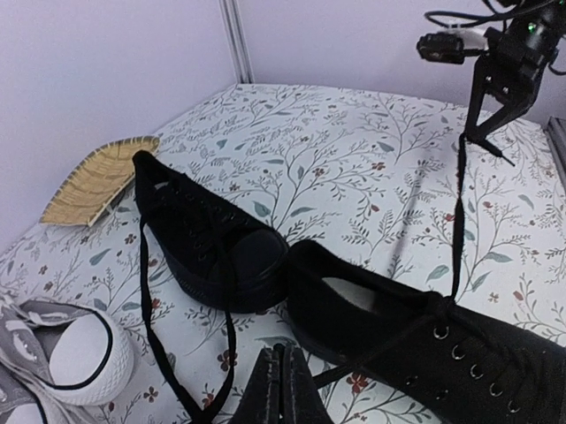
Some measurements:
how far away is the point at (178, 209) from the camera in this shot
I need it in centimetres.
26.9 centimeters.

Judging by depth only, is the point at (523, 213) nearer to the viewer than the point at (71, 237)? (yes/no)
Yes.

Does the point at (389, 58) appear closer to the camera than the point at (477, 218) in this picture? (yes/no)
No.

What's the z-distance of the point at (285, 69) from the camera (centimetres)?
68.8 centimeters.

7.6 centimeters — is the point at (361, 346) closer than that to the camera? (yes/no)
No.

